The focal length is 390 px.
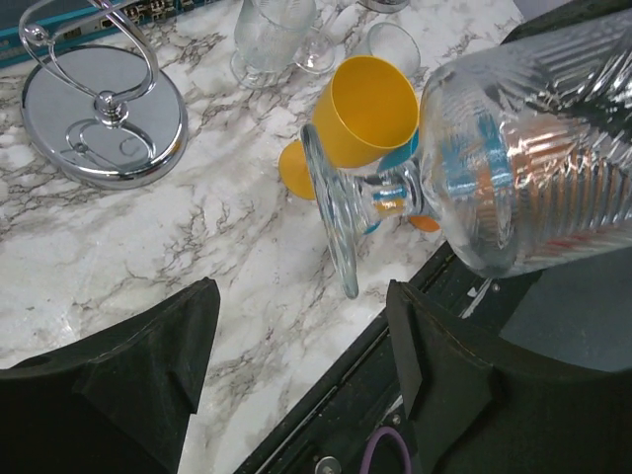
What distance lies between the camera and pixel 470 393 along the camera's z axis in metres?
0.07

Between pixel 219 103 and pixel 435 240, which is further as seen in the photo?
pixel 435 240

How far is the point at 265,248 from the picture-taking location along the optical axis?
431mm

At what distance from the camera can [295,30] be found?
367 mm

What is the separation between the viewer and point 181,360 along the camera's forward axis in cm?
11.2

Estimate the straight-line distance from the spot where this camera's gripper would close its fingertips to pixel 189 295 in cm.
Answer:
4.4

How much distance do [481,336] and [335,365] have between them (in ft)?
1.21

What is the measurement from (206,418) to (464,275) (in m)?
0.37

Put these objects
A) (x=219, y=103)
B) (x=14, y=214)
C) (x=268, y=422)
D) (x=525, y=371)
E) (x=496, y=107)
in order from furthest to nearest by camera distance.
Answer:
(x=219, y=103)
(x=268, y=422)
(x=14, y=214)
(x=496, y=107)
(x=525, y=371)

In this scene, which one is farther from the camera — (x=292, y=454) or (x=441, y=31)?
(x=441, y=31)

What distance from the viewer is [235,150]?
438mm

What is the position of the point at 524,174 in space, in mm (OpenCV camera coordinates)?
(47, -15, 87)

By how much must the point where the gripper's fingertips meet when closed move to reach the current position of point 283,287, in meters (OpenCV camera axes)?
(-0.033, 0.032, 0.282)

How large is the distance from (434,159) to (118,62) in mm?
400

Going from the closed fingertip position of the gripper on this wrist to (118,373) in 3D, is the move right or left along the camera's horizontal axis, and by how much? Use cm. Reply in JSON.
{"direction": "left", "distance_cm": 3.4}

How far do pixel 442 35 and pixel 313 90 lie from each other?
0.28 meters

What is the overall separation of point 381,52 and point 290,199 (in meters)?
0.19

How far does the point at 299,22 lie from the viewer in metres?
0.36

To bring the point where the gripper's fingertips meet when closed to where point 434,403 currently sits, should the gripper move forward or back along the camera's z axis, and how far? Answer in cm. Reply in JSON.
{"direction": "back", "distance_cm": 5.2}

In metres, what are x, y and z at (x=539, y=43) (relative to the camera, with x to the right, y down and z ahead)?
(0.058, -0.052, 0.100)

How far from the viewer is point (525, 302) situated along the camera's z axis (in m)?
0.57

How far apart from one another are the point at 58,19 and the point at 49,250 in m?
0.21

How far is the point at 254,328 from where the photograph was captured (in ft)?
1.34

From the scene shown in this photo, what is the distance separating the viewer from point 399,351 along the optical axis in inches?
5.44

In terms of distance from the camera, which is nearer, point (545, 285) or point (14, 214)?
point (14, 214)

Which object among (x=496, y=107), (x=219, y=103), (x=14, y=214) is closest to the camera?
(x=496, y=107)

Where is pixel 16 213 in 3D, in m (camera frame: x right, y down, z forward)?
(-0.272, -0.025, 0.343)
